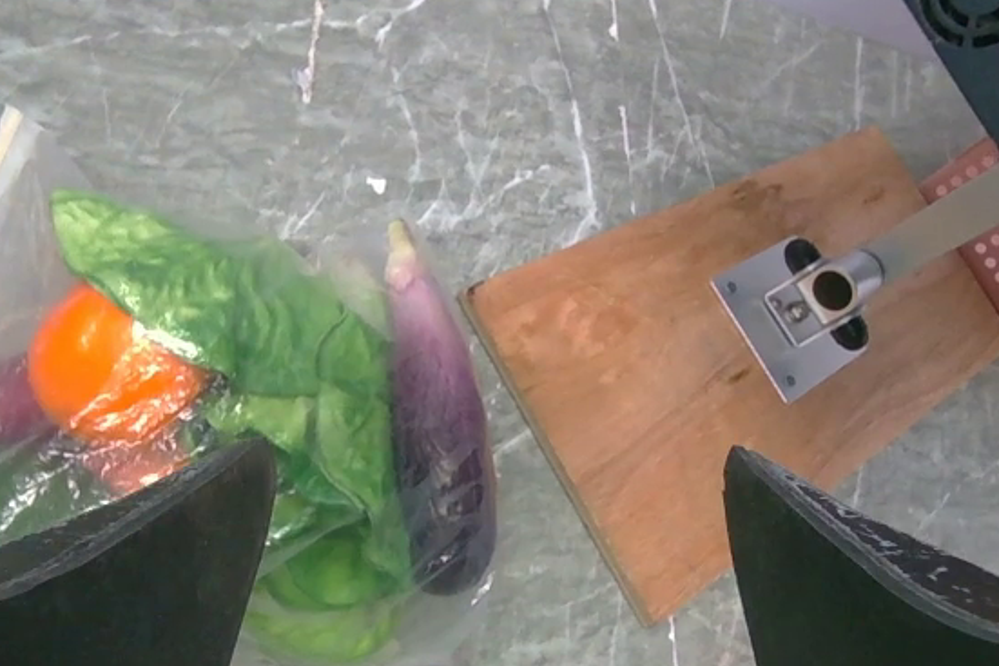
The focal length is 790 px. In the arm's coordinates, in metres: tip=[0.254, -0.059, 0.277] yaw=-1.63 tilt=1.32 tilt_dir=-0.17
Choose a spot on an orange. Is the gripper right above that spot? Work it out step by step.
Orange: pixel (111, 383)
Going straight down, the gripper lands at: (330, 579)
Offset right in the image ≈ -0.083 m
Offset up in the image ≈ 0.054 m
Image right, in the arm's axes = (cos(yaw), sin(yaw)) = (cos(-1.63), sin(-1.63)) = (-0.059, -0.998)
Image up, in the arm's axes = (-sin(yaw), cos(yaw)) = (0.998, -0.059)
Move = offset right × image right + offset up × image up = -0.083 × (-0.059, -0.998) + 0.054 × (0.998, -0.059) = (0.059, 0.080) m
Target = tip + move = (0.254, -0.059) + (0.059, 0.080) = (0.313, 0.021) m
Length of the move = √(0.059² + 0.080²) = 0.099 m
Lined up (within 0.02 m)? 0.099 ≥ 0.02, so no
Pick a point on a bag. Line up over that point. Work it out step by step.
Bag: pixel (133, 336)
Going straight down, the gripper lands at: (330, 579)
Offset right in the image ≈ -0.079 m
Offset up in the image ≈ 0.066 m
Image right, in the arm's axes = (cos(yaw), sin(yaw)) = (cos(-1.63), sin(-1.63)) = (-0.059, -0.998)
Image up, in the arm's axes = (-sin(yaw), cos(yaw)) = (0.998, -0.059)
Move = offset right × image right + offset up × image up = -0.079 × (-0.059, -0.998) + 0.066 × (0.998, -0.059) = (0.071, 0.075) m
Target = tip + move = (0.254, -0.059) + (0.071, 0.075) = (0.325, 0.016) m
Length of the move = √(0.071² + 0.075²) = 0.103 m
Lined up before moving (within 0.02 m)? 0.103 ≥ 0.02, so no
